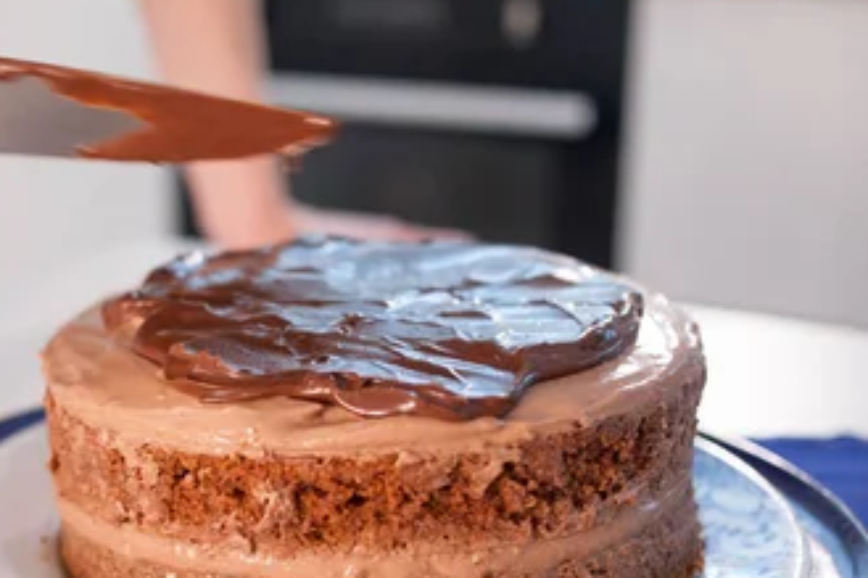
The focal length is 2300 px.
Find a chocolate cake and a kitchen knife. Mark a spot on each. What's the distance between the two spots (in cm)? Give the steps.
Chocolate cake: pixel (378, 457), depth: about 68.7 cm
Kitchen knife: pixel (38, 112), depth: about 72.5 cm
Offset across the image: about 15.2 cm
Depth offset = 72.5 - 68.7 = 3.8 cm
Straight-line distance = sqrt(offset across the image^2 + depth offset^2) = sqrt(15.2^2 + 3.8^2) = 15.7 cm
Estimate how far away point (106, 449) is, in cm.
72.7
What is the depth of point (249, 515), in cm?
70.5
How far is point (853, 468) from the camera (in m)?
0.892
